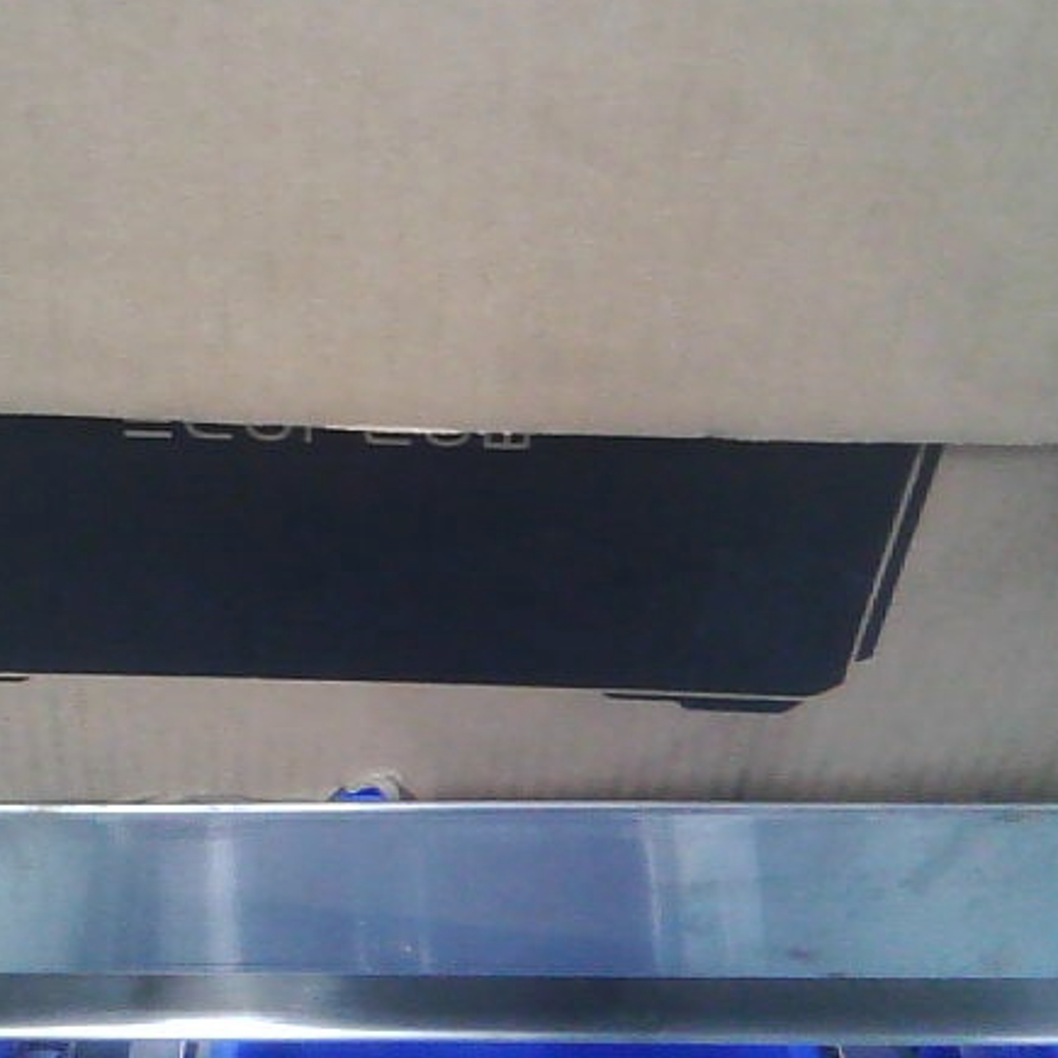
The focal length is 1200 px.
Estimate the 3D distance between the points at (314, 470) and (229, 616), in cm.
4.2
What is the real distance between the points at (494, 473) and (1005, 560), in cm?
11.5
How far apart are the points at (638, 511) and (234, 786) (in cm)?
12.1
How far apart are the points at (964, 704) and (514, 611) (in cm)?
11.2
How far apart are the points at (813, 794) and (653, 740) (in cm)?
4.6
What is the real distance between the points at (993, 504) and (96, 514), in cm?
19.1
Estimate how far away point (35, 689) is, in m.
0.279
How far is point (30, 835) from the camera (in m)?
0.301
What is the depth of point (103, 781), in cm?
29.5
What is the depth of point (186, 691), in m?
0.280
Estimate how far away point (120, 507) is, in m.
0.253
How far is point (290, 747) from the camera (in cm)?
29.0
